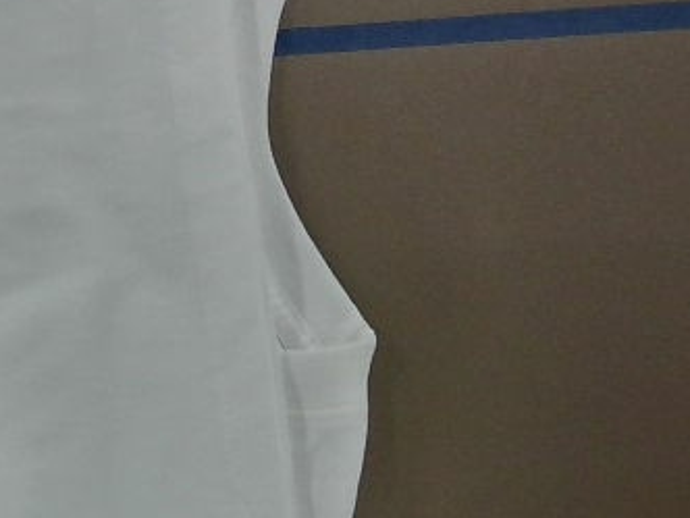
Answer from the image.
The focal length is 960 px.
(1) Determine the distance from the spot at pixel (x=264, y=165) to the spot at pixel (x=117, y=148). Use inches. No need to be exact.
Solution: 2 in
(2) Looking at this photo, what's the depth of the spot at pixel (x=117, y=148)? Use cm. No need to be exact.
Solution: 33 cm
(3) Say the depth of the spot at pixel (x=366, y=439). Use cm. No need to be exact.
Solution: 32 cm
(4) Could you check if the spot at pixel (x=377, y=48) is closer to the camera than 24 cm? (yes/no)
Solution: no
